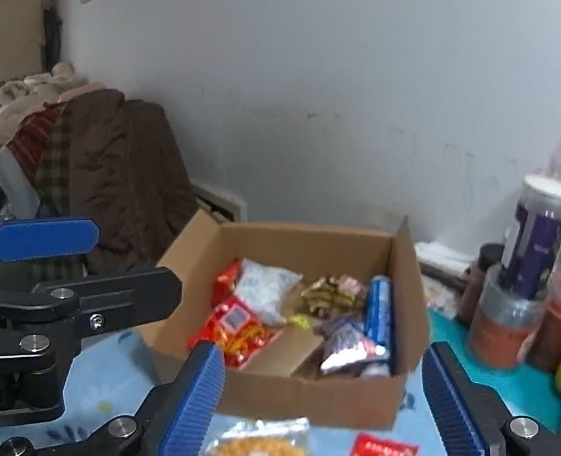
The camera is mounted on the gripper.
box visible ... Yep
